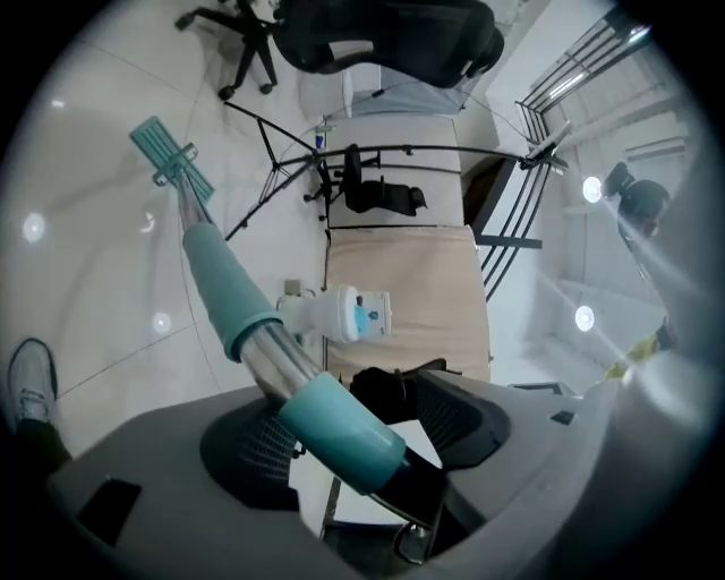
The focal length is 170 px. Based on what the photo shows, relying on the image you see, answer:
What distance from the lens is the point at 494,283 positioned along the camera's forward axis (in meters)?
2.333

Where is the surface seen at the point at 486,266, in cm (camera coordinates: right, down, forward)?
(192.1, -36.1, 230.6)

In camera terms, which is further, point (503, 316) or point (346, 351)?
point (503, 316)

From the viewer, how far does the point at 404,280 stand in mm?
1899

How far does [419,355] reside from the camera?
1.724 m

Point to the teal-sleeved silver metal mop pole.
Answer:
[225,283]

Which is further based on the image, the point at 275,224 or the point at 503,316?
the point at 503,316

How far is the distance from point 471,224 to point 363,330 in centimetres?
233.5

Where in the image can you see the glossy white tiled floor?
[91, 215]

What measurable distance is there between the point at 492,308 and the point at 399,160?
2601 mm

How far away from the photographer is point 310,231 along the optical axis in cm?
153.2

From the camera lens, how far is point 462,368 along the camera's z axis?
1.655 meters

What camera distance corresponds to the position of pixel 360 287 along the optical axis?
1901 millimetres

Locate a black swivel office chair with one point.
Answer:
(385,34)

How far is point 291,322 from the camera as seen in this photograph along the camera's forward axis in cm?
98.4

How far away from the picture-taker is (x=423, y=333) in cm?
176.9

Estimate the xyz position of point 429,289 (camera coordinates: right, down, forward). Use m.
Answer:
(0.763, -0.006, 1.865)

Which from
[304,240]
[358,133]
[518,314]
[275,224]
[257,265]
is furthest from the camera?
[518,314]

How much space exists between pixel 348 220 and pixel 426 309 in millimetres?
1436

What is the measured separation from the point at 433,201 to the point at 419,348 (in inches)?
73.57
